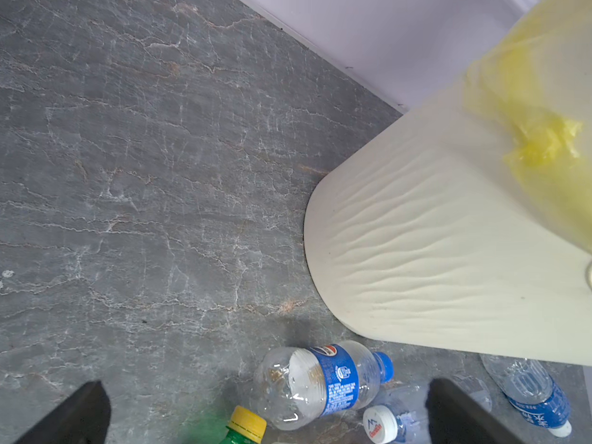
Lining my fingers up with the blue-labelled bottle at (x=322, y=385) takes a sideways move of 2.3 in to the right.
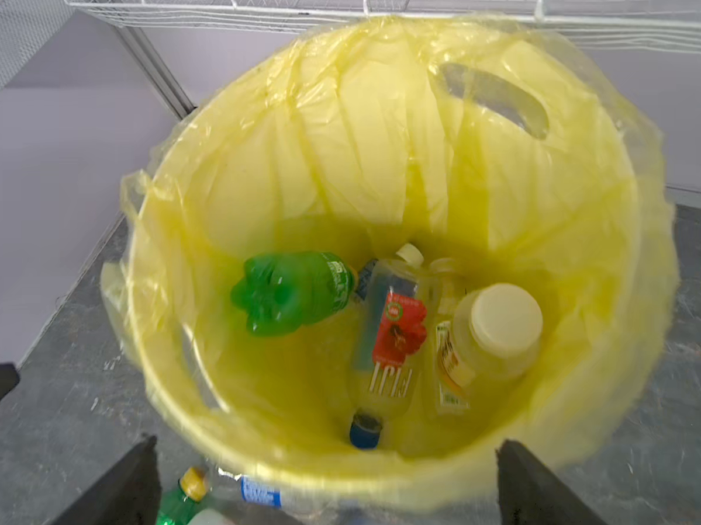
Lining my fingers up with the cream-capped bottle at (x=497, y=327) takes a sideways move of 4.2 in to the right.
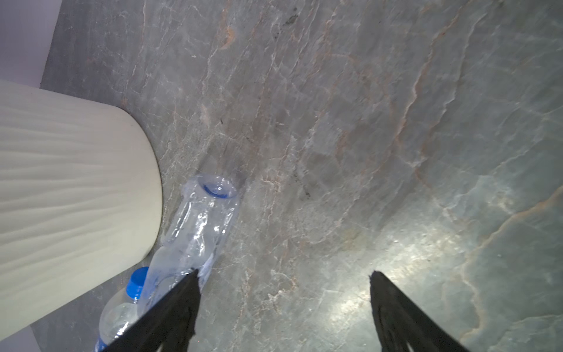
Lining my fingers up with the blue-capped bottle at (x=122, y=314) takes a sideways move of 7.3 in to the left.
